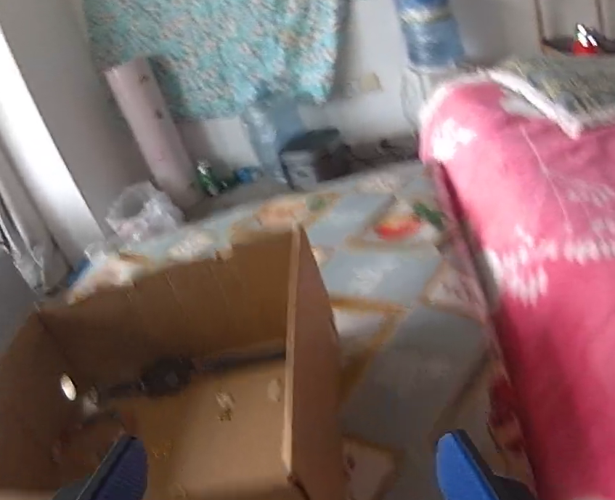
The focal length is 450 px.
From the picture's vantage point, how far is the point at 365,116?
6.822 feet

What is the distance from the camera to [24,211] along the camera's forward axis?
67.85 inches

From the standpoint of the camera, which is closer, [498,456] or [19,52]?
[498,456]

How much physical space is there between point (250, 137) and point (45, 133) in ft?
3.110

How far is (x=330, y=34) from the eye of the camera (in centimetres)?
186.0

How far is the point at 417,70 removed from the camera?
1792mm

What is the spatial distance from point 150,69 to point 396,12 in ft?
3.776

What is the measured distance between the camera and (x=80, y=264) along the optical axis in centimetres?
193.1

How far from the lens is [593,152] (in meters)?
0.433

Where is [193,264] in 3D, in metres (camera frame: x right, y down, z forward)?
(-0.090, 0.010, 0.348)

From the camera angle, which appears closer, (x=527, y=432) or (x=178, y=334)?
(x=527, y=432)

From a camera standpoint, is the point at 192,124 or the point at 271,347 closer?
the point at 271,347

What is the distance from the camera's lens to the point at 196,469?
12.17 inches

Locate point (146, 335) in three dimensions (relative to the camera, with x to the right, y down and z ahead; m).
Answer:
(-0.147, 0.074, 0.383)

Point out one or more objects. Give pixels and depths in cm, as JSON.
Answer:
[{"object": "box", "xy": [210, 450], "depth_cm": 32.0}]

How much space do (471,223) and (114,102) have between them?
2.140 m

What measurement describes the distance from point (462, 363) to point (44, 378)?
370 millimetres

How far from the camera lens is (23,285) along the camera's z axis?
4.768 feet
